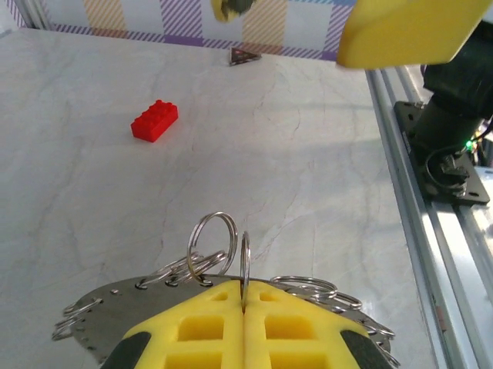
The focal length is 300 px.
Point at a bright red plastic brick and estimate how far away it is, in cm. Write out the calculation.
Pixel: (156, 119)
Edge pixels: (138, 137), (171, 103)
Apparent span = √((171 - 138)² + (137 - 103)²) = 47 px
Physical span ≈ 6.5 cm
Depth = focal length × physical span / apparent span = 300 × 6.5 / 47 = 41.5 cm
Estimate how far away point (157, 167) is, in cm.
35.8
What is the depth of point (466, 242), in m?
0.301
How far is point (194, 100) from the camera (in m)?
0.462
